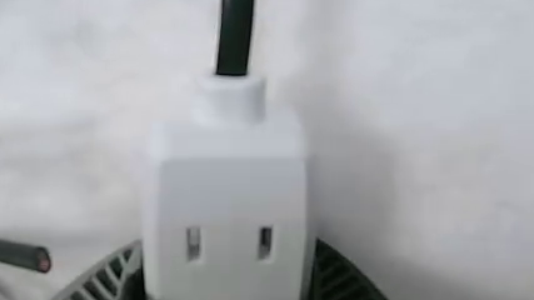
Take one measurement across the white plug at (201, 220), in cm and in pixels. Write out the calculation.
Real size ≈ 2.9 cm
Edge pixels: (144, 222), (307, 218)
Size in pixels = sqrt((307 - 144)^2 + (222 - 218)^2) = 163 px
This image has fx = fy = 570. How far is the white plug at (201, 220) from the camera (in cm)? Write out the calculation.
Distance from the camera = focal length * real size / size in pixels = 570 * 2.9 / 163 = 10.1 cm
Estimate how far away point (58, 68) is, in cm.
13.7
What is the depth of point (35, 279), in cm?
15.9
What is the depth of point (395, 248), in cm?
13.2
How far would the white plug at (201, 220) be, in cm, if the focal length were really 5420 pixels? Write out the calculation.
Distance from the camera = focal length * real size / size in pixels = 5420 * 2.9 / 163 = 96.4 cm
